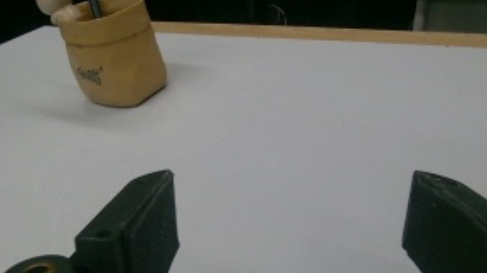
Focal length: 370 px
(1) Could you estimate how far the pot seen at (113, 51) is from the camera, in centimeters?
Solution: Roughly 29.5 centimeters from the viewpoint.
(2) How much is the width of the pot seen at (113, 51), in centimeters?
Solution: I'd say 7.6 centimeters.
